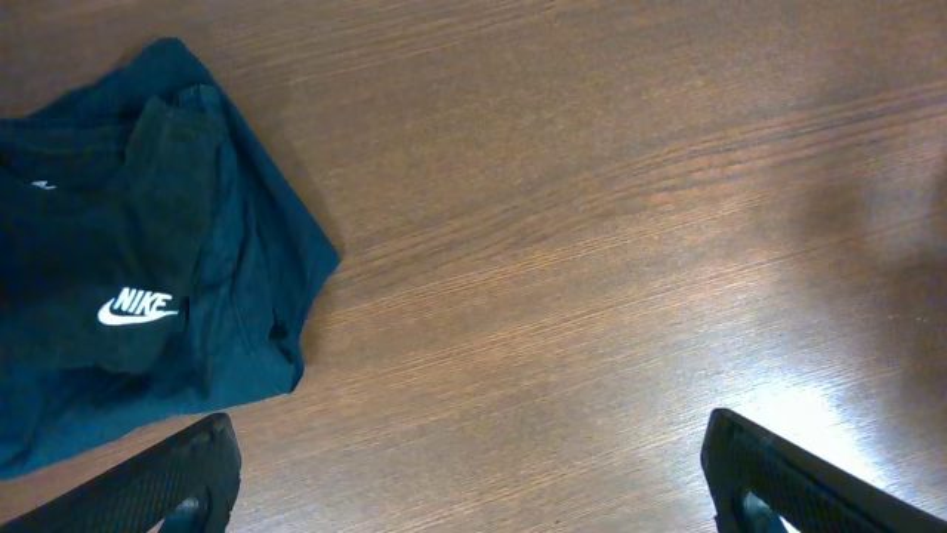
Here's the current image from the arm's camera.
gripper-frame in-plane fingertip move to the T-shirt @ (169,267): left by 19.1 centimetres, then down by 5.9 centimetres
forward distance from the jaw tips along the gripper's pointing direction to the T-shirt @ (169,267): 19.8 centimetres
